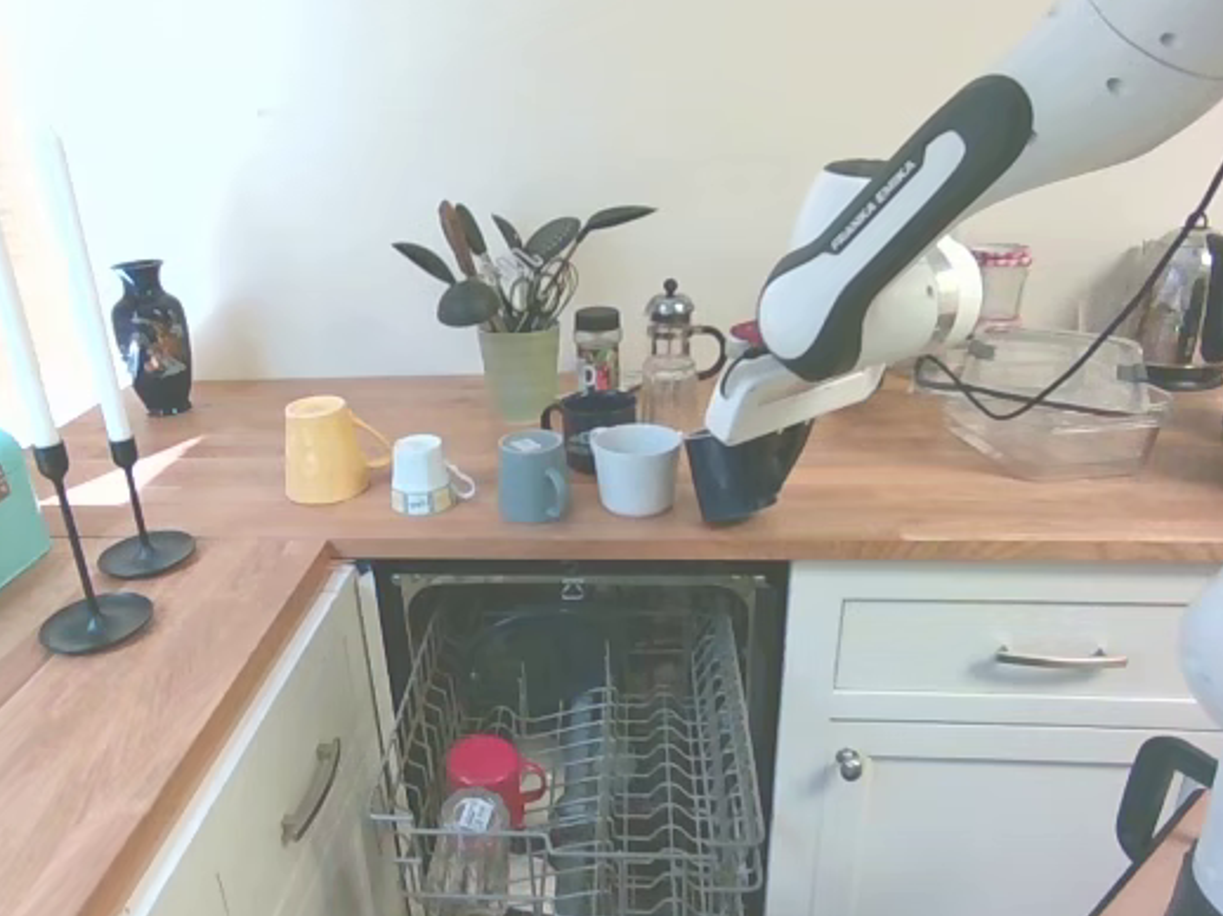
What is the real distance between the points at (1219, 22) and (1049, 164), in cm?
10.1
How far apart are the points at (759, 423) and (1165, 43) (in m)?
0.437
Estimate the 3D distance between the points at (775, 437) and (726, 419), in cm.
8.8
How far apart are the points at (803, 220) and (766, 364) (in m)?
0.132
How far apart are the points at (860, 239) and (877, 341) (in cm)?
8.9
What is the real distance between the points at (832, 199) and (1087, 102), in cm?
23.6
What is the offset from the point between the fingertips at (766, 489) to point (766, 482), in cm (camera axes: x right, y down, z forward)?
-0.8, -0.7, -2.6
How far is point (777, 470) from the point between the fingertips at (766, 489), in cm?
3.7
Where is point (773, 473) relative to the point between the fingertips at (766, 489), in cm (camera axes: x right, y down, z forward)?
-0.3, -1.7, -3.3
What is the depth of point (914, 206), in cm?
61.1
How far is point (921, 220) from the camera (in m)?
0.609
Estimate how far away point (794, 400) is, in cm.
89.2
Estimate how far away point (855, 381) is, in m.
0.925
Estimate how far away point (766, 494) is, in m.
0.981
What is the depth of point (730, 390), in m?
0.858
